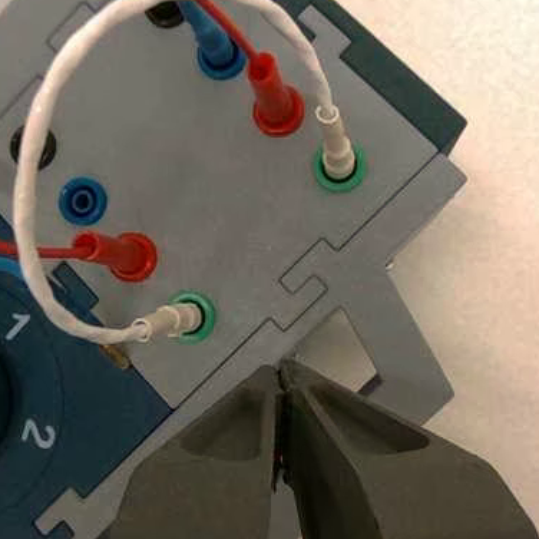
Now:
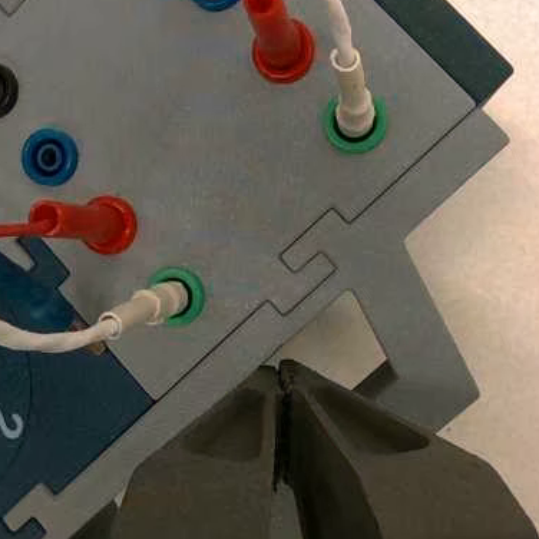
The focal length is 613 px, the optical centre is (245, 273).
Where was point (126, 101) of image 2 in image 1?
[148, 153]
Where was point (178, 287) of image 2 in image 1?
[193, 307]
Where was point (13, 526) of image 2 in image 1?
[44, 530]
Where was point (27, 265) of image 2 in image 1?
[65, 290]
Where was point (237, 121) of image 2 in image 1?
[241, 168]
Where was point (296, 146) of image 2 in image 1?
[290, 188]
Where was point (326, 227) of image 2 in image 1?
[317, 254]
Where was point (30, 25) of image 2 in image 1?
[67, 93]
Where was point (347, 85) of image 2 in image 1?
[330, 134]
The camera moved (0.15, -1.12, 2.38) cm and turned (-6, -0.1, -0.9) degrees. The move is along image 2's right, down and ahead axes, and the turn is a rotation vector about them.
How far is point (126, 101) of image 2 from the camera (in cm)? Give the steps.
Same point in image 1: (148, 153)
Lens distortion: small
With the camera's turn undone = (148, 153) rotated by (6, 0.1, 0.9) degrees = (149, 83)
Disparity in x = 149 - 126 = 23 px
Pixels from centre = 149 - 245 = -96 px
Depth = (focal length · move right - pixels from centre · move ahead) / disparity = (613 · 0.15 - (-96) · 2.38) / 23 = (91.95 - (-228.48)) / 23 = 320.43 / 23 = 13.9 cm
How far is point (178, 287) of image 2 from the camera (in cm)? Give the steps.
Same point in image 1: (193, 307)
Lens distortion: small
With the camera's turn undone = (193, 307) rotated by (6, 0.1, 0.9) degrees = (194, 242)
Disparity in y = 242 - 287 = -45 px
Pixels from centre = 242 - 273 = -31 px
Depth = (focal length · move down - pixels from centre · move ahead) / disparity = (613 · (-1.12) - (-31) · 2.38) / (-45) = (-686.56 - (-73.78)) / (-45) = -612.78 / (-45) = 13.6 cm
